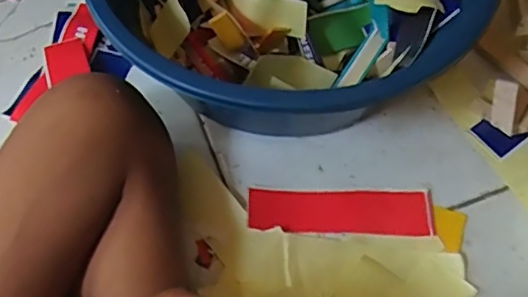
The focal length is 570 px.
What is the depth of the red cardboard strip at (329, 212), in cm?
49.5
